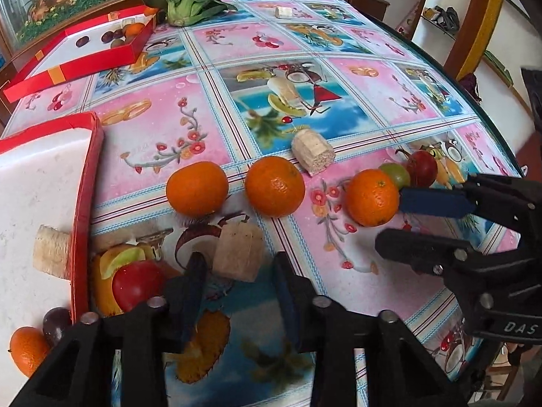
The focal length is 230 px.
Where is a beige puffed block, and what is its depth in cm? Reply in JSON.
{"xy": [240, 247], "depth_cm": 10.9}
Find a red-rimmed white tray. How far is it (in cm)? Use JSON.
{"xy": [45, 165], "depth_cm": 15.5}
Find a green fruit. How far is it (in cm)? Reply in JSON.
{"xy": [395, 171], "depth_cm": 13.2}
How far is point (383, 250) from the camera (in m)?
0.102
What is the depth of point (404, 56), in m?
0.292
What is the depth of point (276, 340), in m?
0.106
